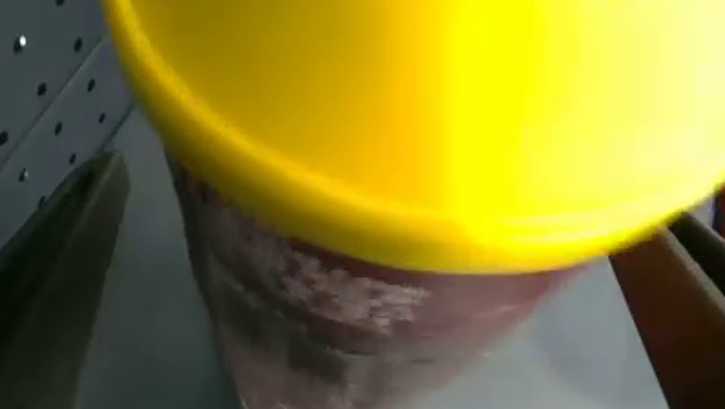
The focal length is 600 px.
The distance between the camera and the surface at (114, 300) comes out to 247 mm.
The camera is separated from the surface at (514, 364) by 254 mm.
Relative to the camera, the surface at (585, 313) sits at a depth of 269 mm.
